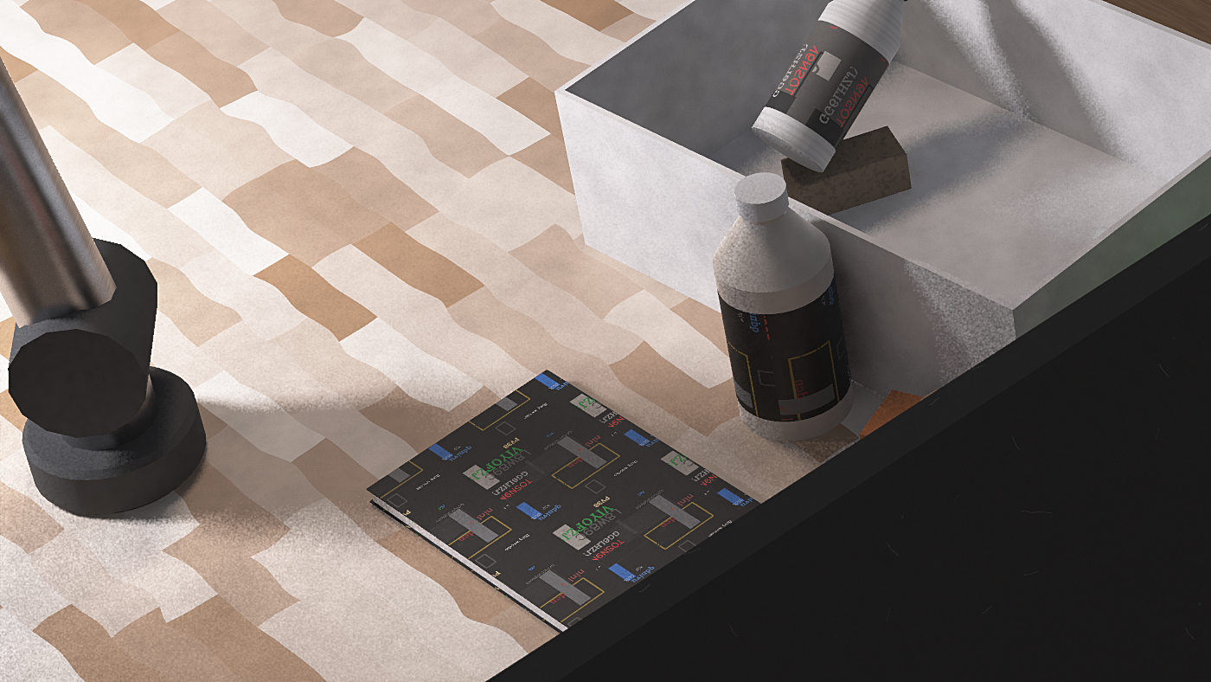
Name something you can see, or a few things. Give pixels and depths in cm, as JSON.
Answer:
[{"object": "box", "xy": [851, 174], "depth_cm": 264.4}]

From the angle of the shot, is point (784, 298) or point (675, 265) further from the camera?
point (675, 265)

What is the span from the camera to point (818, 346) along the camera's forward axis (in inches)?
96.80

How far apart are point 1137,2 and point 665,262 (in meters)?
1.540

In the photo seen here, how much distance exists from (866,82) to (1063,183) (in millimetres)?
142

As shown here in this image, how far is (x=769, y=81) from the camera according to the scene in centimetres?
274.1

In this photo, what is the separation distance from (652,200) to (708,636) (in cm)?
101.0

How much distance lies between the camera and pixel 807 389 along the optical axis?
2.472m

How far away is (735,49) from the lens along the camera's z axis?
106.51 inches

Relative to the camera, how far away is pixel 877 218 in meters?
2.647

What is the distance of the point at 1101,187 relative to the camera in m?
2.635

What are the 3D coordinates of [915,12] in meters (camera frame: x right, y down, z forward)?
(0.201, -0.213, 2.732)

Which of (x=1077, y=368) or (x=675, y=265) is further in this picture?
(x=675, y=265)

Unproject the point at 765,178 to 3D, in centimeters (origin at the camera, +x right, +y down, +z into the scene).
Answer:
(9.2, -9.4, 242.9)

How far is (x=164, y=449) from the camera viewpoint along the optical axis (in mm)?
2530

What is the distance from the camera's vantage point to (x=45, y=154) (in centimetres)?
243.8

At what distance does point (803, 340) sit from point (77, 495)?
17.73 inches
